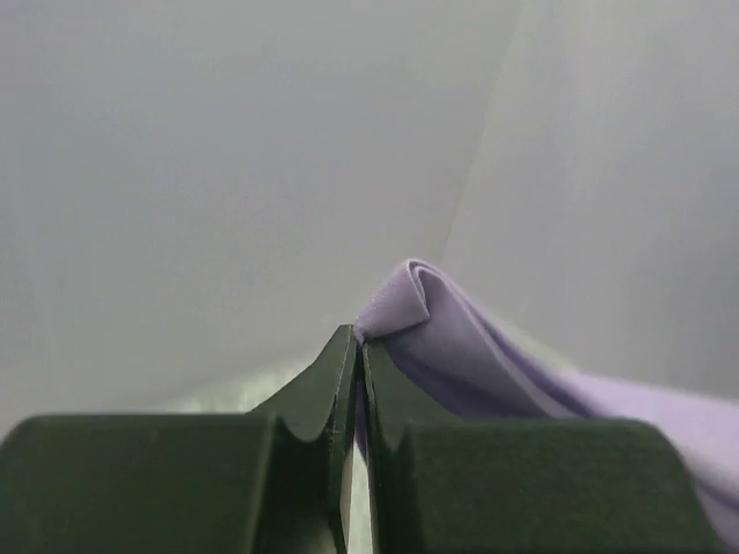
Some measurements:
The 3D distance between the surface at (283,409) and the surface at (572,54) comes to 0.912m.
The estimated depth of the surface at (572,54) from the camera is 0.790m.
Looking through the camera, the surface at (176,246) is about 0.673m away.
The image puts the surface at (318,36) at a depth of 0.650m.
